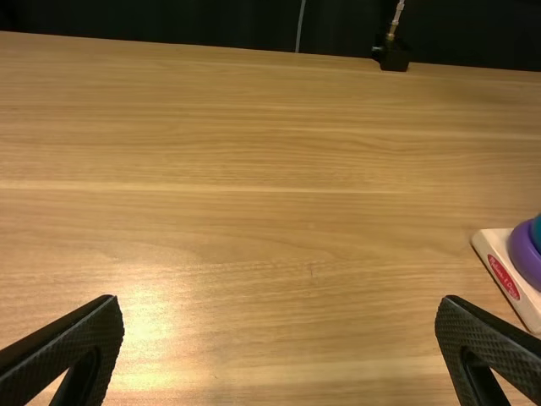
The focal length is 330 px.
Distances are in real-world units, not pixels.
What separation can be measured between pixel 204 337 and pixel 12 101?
363 mm

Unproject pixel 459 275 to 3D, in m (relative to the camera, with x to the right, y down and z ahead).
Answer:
(0.149, 0.059, 0.262)

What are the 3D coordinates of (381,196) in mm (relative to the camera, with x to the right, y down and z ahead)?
(105, -5, 321)

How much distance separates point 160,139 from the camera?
13.81 inches

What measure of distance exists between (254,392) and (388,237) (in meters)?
0.165

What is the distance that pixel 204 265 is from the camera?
0.246 metres

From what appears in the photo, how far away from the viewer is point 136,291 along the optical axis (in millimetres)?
225

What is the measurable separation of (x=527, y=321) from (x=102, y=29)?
656 millimetres

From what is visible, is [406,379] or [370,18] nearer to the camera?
[406,379]

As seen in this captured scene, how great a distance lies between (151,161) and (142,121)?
76 millimetres

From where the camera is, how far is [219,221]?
278 mm

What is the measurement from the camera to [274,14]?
1.762 feet

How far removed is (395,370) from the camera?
20.4 centimetres

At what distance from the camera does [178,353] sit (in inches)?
7.81

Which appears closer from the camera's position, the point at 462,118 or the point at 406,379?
the point at 406,379

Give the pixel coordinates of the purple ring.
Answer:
[526, 255]

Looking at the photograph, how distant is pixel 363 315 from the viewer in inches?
9.03

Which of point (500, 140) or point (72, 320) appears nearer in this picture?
point (72, 320)
